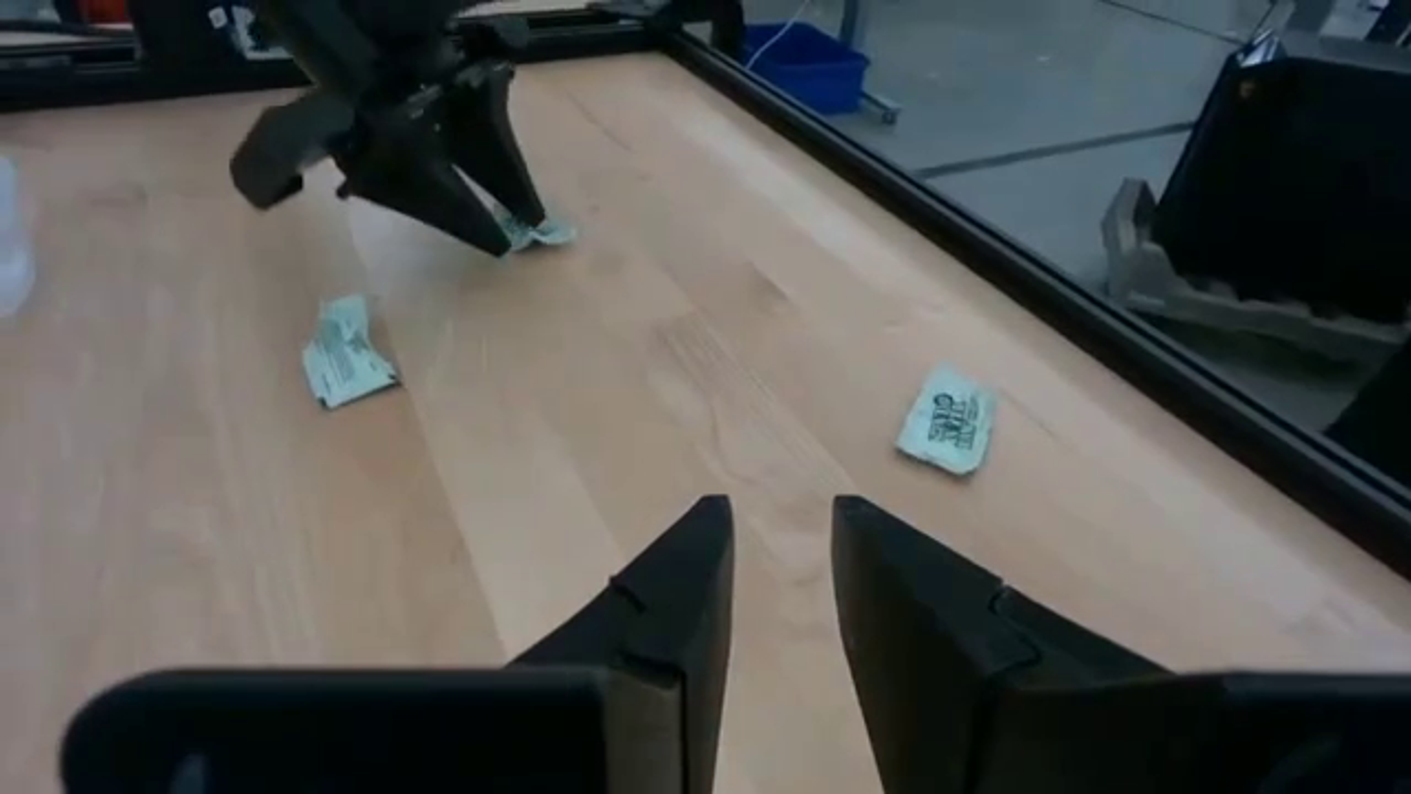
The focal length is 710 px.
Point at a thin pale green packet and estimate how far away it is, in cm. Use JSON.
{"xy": [949, 426], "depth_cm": 30.2}
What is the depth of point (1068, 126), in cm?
282.4
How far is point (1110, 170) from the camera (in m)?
2.541
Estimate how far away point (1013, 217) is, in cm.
223.1
